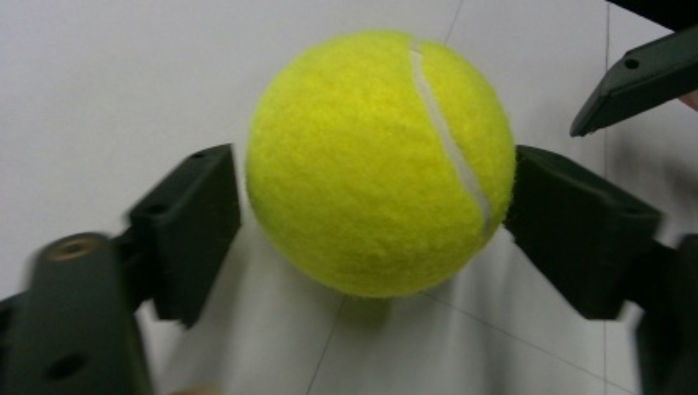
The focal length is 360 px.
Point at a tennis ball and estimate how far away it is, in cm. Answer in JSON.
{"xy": [381, 145], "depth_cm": 6.4}
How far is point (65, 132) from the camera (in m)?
0.11
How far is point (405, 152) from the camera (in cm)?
6.4
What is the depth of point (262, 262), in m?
0.11
